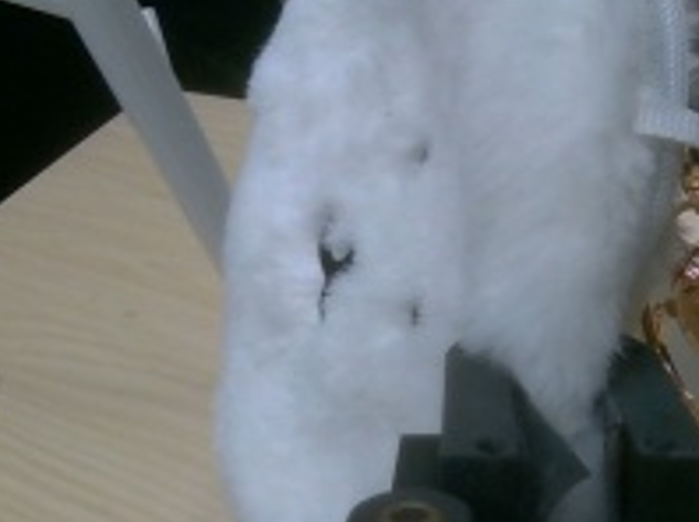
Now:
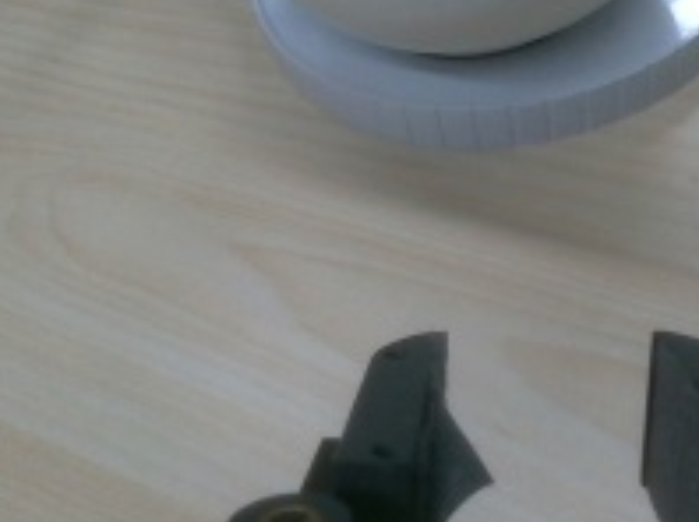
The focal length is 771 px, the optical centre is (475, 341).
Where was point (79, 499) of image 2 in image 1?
out of view
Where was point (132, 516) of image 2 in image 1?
out of view
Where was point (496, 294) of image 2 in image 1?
out of view
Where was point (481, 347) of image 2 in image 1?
out of view
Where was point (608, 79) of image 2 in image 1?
out of view
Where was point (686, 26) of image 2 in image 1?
out of view
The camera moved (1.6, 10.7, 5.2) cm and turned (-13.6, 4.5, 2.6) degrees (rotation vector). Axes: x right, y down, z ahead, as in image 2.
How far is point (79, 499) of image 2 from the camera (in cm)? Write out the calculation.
Match in image 1: out of view, so can't triangulate
Depth ≈ 18.7 cm
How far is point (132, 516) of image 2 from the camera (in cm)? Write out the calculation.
Match in image 1: out of view, so can't triangulate
Depth ≈ 18.3 cm
